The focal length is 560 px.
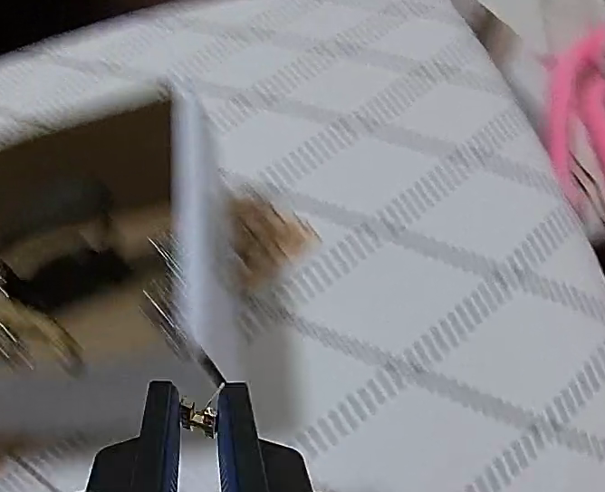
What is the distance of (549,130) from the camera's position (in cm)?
58.5

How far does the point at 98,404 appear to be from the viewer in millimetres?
187

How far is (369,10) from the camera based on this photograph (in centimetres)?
35.1

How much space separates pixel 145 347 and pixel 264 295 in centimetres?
5.7

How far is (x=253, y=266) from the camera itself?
0.25 m

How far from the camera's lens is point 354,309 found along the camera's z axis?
0.770 ft

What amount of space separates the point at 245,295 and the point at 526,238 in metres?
0.13

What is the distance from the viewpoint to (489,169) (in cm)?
26.5

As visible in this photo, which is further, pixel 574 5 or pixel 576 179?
pixel 574 5

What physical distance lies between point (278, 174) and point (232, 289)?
7.0cm

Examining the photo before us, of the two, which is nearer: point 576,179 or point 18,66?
point 18,66

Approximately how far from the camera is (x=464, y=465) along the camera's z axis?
193 millimetres

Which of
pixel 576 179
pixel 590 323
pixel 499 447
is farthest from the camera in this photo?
pixel 576 179

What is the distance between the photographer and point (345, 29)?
342mm

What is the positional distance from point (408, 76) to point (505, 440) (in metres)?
0.20

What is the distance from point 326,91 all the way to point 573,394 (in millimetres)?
205

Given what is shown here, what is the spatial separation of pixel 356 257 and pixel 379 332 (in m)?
0.04

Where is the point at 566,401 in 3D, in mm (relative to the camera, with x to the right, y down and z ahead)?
(108, 60, 200)

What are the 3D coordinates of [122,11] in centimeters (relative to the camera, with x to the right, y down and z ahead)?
(-42.0, -58.1, 123.3)

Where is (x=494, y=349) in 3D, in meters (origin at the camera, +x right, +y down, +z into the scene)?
(0.080, 0.041, 0.217)

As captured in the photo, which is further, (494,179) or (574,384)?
(494,179)

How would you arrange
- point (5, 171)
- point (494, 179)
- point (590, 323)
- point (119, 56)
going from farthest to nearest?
point (119, 56), point (494, 179), point (5, 171), point (590, 323)

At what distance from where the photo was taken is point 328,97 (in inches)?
12.11
